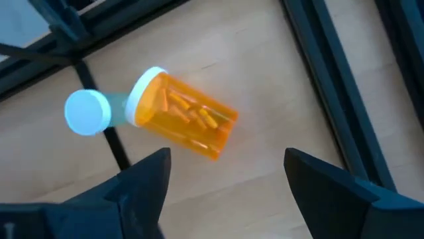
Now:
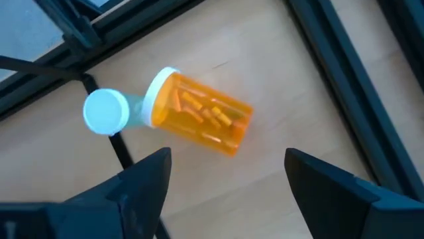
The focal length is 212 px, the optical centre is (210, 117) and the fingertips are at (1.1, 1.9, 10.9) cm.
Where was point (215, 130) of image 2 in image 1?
[201, 132]
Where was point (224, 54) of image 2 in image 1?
[214, 54]
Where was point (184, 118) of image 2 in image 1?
[170, 118]
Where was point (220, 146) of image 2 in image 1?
[205, 148]
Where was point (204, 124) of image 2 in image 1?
[190, 124]
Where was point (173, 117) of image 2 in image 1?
[158, 117]
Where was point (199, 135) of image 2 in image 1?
[184, 136]
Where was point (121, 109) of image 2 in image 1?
[102, 111]
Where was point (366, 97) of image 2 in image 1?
[352, 110]
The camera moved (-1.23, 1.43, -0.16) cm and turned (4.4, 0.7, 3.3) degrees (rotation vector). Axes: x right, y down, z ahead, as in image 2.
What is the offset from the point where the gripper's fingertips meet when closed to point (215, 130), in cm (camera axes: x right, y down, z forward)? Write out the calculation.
Same point in image 1: (201, 132)
Lens distortion: small
Without the rotation = (201, 132) rotated by (-4.4, -0.7, -3.3) degrees = (200, 149)
Shift in y = 149 - 130 = 19 px
Pixels from centre = 149 - 117 = 32 px
Depth = (focal length × move down - pixels from centre × move ahead) / shift = (212 × 1.43 - 32 × (-0.16)) / 19 = (303.16 - (-5.12)) / 19 = 308.28 / 19 = 16.2 cm
Right of the camera = (x - centre x) × depth / focal length = (215 - 210) × 16.2 / 212 = 0.4 cm
Down from the camera = (y - centre y) × depth / focal length = (130 - 117) × 16.2 / 212 = 1.0 cm
From the fingertips = (right, down, depth) - fingertips = (0.4, 1.0, 16.2) - (1.1, 1.9, 10.9) = (-0.7, -0.9, 5.3) cm
Between the fingers? no
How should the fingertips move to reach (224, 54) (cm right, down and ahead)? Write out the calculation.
Same point in image 1: (214, 54)
Lens distortion: small
Without the rotation = (214, 54) rotated by (-4.4, -0.7, -3.3) degrees = (208, 71)
Shift in y = 71 - 54 = 17 px
Pixels from centre = 71 - 117 = -46 px
Depth = (focal length × move down - pixels from centre × move ahead) / shift = (212 × 1.43 - (-46) × (-0.16)) / 17 = (303.16 - 7.36) / 17 = 295.8 / 17 = 17.4 cm
Right of the camera = (x - centre x) × depth / focal length = (224 - 210) × 17.4 / 212 = 1.1 cm
Down from the camera = (y - centre y) × depth / focal length = (54 - 117) × 17.4 / 212 = -5.2 cm
From the fingertips = (right, down, depth) - fingertips = (1.1, -5.2, 17.4) - (1.1, 1.9, 10.9) = (0.0, -7.1, 6.5) cm
Between the fingers? no
